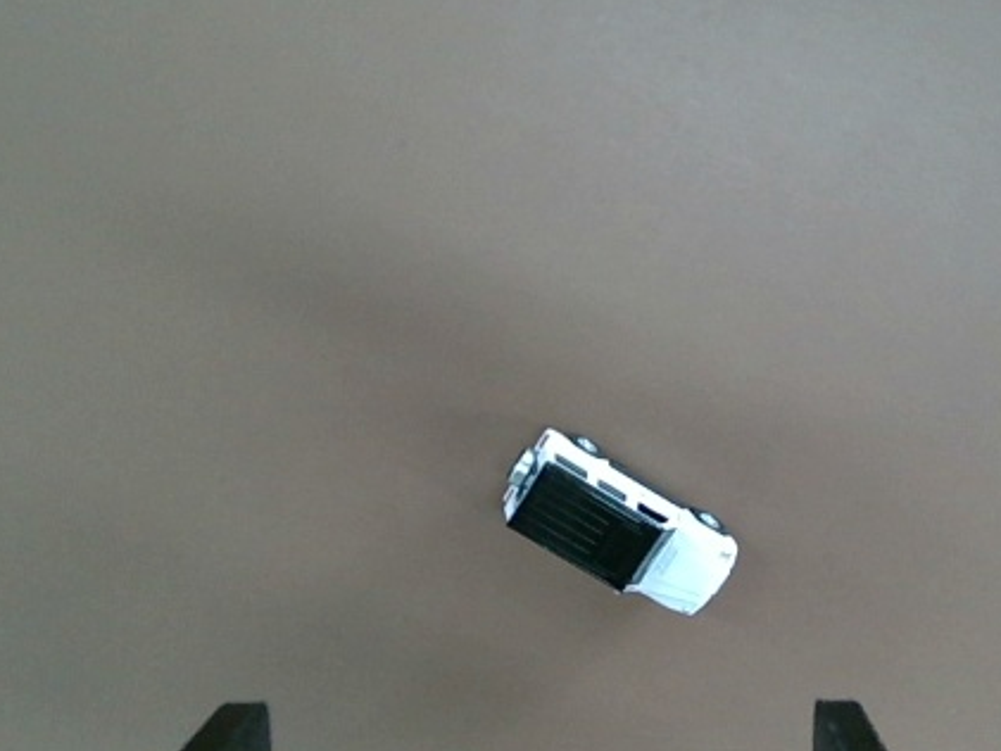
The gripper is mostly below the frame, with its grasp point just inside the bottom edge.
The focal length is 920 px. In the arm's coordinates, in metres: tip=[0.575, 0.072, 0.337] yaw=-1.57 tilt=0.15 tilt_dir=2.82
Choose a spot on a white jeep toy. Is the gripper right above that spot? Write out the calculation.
White jeep toy: pixel (581, 505)
Going straight down, the gripper lands at: (612, 343)
Offset right in the image ≈ -0.015 m
Offset up in the image ≈ -0.073 m
Image right, in the arm's axes = (cos(yaw), sin(yaw)) = (cos(-1.57), sin(-1.57)) = (0.001, -1.000)
Image up, in the arm's axes = (-sin(yaw), cos(yaw)) = (1.000, 0.001)
Move = offset right · image right + offset up · image up = -0.015 · (0.001, -1.000) + (-0.073) · (1.000, 0.001) = (-0.073, 0.015) m
Goal = tip + move = (0.575, 0.072) + (-0.073, 0.015) = (0.502, 0.087) m
Length of the move = √((-0.073)² + 0.015²) = 0.075 m
Lined up (within 0.02 m)? 0.075 ≥ 0.02, so no
